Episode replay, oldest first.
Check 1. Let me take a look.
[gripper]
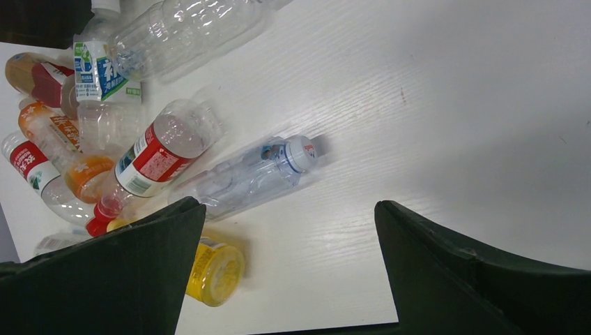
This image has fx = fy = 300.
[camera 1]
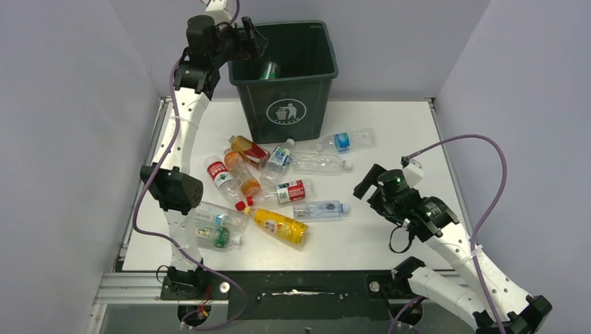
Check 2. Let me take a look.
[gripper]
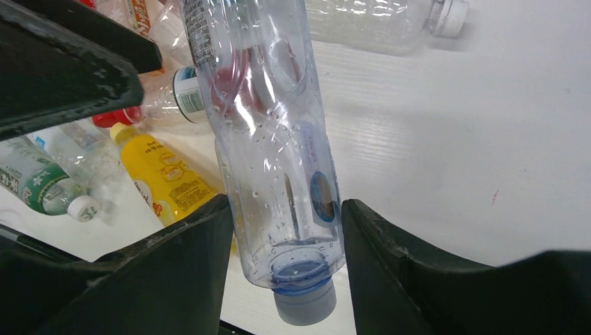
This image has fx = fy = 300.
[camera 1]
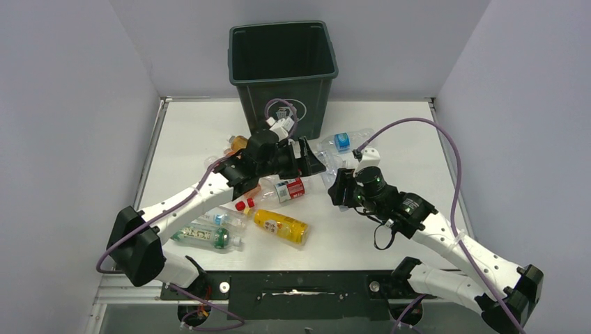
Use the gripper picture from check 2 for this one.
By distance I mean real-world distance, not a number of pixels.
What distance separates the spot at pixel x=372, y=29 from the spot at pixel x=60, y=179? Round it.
About 42 cm.
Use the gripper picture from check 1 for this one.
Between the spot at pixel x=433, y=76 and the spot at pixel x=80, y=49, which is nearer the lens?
The spot at pixel x=433, y=76.
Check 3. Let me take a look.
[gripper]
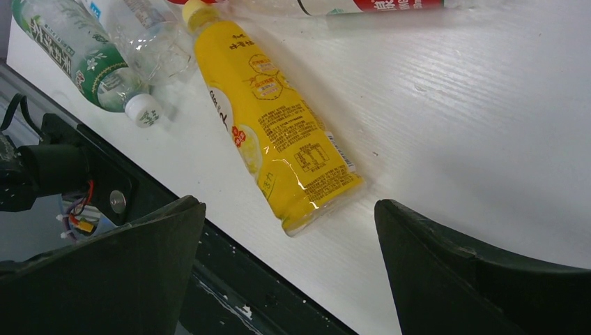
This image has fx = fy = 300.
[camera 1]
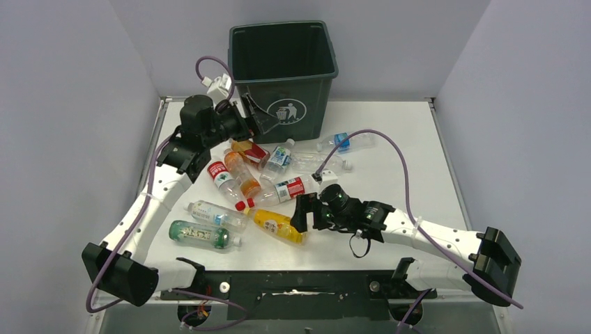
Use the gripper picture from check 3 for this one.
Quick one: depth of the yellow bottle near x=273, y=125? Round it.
About 20 cm.
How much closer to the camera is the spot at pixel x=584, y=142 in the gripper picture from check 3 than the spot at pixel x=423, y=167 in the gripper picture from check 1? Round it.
10 cm.
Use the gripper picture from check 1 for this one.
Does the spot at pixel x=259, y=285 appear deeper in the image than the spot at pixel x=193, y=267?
Yes.
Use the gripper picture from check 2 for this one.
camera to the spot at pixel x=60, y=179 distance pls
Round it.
About 38 cm.
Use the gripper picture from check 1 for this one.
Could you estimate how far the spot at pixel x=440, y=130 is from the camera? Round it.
About 27 cm.
